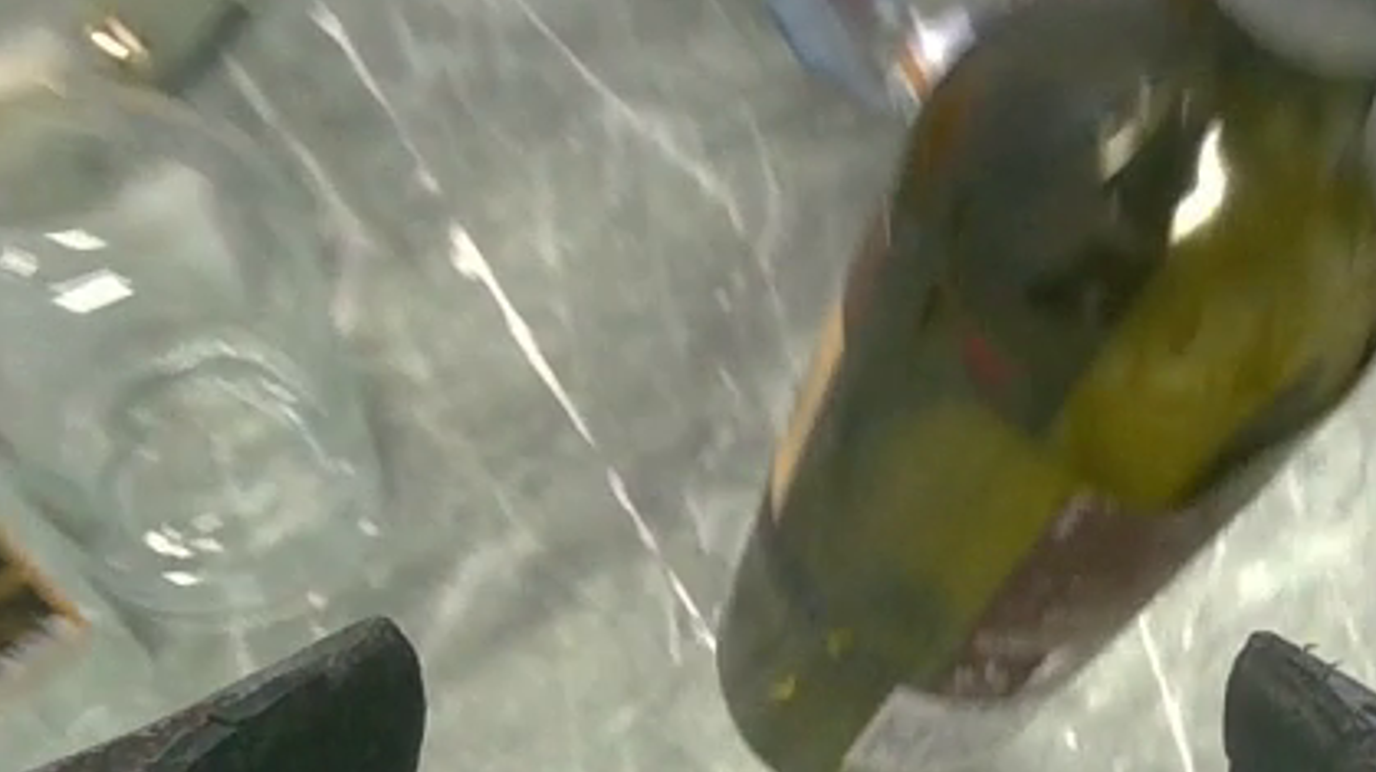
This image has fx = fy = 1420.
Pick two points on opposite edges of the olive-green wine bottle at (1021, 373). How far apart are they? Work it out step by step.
Actual span ≈ 6.6 cm
Endpoints: (867, 237), (1207, 537)
Span in the image = sqrt((1207 - 867)^2 + (537 - 237)^2) = 453 px
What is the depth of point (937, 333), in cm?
19.4
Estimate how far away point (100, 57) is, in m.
0.447
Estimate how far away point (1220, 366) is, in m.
0.181
